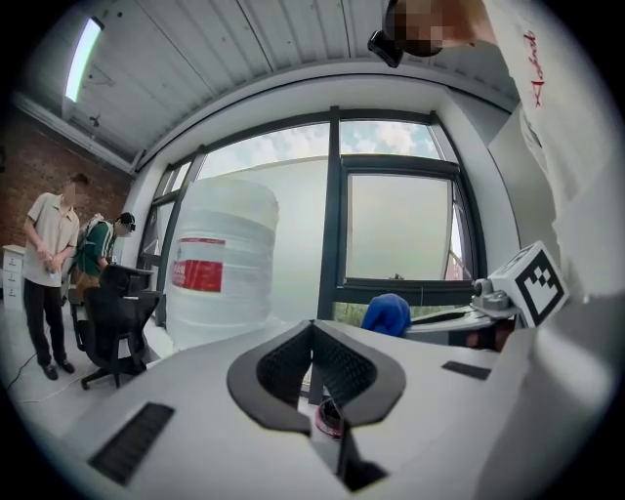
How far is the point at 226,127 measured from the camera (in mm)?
1264

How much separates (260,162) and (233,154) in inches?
18.80

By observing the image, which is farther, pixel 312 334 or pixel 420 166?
pixel 420 166

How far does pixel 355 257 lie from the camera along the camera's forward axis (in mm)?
934

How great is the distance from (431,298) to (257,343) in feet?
2.87

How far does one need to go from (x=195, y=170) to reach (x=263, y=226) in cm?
200.7

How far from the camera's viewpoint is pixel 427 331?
113mm

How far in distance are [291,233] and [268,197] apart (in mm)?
629

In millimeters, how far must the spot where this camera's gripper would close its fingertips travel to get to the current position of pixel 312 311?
794

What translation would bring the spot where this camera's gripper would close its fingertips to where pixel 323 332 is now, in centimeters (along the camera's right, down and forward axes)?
(-0.1, 0.2, -2.0)

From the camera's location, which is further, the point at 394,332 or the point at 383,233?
the point at 383,233

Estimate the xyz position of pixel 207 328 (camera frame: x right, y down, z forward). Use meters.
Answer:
(-0.187, 0.142, 0.211)

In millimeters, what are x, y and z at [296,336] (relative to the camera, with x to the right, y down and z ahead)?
(-10, 56, 86)

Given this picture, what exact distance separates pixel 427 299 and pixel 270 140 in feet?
5.91

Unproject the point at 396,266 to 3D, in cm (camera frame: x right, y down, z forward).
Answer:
(53.7, 11.2, 86.8)

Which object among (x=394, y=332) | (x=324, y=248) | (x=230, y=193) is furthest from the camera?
(x=324, y=248)

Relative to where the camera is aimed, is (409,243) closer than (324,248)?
No

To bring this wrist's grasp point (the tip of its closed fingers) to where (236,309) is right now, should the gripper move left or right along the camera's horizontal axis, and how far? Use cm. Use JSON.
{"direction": "left", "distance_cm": 14.9}

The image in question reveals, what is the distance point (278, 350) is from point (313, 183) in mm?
1065

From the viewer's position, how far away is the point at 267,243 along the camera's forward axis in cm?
33.3

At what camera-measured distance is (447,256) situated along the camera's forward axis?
0.81 metres

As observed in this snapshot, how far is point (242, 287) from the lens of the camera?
0.858ft

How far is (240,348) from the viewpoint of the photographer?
0.07 metres

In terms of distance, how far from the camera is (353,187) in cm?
98.5

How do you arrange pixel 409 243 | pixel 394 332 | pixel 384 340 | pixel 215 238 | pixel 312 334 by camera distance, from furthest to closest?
pixel 409 243
pixel 215 238
pixel 394 332
pixel 312 334
pixel 384 340

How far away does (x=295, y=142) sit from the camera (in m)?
1.17

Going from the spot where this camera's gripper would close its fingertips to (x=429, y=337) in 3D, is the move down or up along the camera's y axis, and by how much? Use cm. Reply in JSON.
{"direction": "down", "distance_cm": 3.3}
